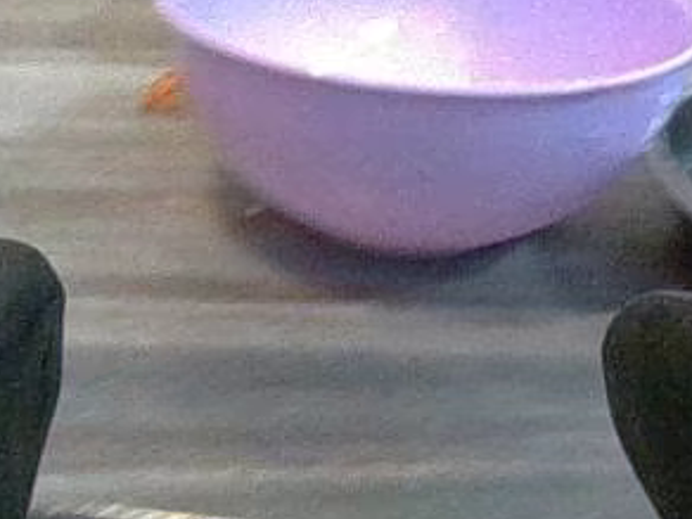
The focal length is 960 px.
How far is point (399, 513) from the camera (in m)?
0.183
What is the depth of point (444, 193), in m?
0.218
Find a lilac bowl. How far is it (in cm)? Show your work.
Pixel: (356, 126)
Edges: (190, 91), (681, 91)
Size in pixels = 681 - 190 = 491 px
True size: about 11.5 cm
Depth = focal length * true size / size in pixels = 960 * 11.5 / 491 = 22.5 cm
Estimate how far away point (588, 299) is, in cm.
24.2
